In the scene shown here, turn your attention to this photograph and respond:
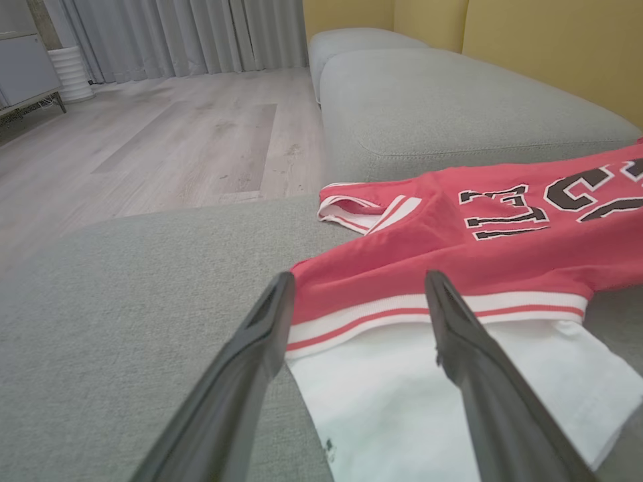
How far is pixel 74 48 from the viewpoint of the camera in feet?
8.124

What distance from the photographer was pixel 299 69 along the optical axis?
3062 millimetres

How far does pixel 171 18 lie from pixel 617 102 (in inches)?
134.81

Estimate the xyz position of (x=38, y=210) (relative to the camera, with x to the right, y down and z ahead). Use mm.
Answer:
(-972, -104, 1210)

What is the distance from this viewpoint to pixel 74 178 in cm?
140.7

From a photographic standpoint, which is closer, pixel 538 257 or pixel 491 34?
pixel 538 257

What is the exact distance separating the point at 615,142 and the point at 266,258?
624 millimetres

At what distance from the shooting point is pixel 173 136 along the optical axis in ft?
5.732

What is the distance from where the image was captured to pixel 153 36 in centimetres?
303.9

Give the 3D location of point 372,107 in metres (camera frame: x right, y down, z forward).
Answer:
(0.103, -0.268, 0.661)

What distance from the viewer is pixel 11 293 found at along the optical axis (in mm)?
264

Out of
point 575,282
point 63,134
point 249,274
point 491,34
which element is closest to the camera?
point 575,282

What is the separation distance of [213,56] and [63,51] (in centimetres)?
115.1

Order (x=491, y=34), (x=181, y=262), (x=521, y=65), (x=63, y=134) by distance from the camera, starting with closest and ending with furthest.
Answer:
(x=181, y=262) → (x=521, y=65) → (x=491, y=34) → (x=63, y=134)

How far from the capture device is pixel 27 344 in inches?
8.52

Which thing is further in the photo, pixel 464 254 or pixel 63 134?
pixel 63 134

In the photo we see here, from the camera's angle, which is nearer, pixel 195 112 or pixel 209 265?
pixel 209 265

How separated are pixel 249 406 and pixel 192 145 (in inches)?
67.41

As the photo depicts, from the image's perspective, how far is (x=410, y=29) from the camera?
1.920 metres

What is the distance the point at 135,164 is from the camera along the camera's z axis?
1478 mm

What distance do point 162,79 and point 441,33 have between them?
2.647m

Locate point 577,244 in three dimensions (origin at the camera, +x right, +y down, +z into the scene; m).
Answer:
(0.134, 0.001, 0.156)

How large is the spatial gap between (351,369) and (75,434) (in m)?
0.136
